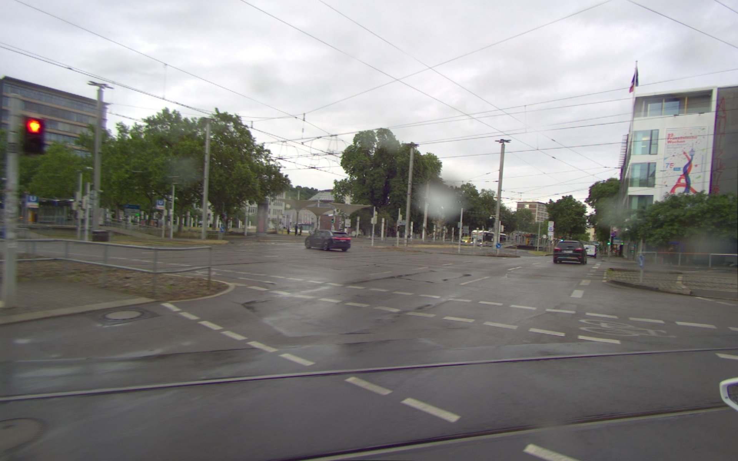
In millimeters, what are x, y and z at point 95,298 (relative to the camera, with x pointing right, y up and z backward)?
(-4977, -1123, -6814)

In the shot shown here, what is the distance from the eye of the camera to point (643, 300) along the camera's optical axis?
8.67 metres

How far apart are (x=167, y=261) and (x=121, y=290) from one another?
7294mm

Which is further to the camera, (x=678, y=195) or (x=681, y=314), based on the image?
(x=678, y=195)

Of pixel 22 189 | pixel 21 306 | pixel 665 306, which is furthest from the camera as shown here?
pixel 22 189

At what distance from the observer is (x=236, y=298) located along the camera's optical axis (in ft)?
25.0

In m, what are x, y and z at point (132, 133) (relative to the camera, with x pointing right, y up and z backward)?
(-32.58, 13.04, -51.46)

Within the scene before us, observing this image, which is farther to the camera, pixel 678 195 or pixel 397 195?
pixel 397 195

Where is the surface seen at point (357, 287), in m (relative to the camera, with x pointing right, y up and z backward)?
(-0.38, -1.34, -9.82)

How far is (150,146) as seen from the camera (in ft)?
144

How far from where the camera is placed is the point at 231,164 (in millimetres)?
40326

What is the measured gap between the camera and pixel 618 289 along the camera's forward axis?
10.5m

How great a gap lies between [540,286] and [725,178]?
37.5m

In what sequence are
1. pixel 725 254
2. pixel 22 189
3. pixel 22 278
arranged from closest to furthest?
pixel 22 278 < pixel 725 254 < pixel 22 189

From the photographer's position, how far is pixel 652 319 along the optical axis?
6.67m

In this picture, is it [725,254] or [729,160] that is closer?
[725,254]

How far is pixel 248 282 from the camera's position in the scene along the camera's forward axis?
965cm

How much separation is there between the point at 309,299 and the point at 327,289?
125cm

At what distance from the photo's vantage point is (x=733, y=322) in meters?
6.53

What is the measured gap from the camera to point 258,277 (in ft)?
35.6

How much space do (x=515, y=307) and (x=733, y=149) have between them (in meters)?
41.8

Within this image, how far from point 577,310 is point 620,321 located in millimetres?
907

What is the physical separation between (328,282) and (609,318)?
6577 mm
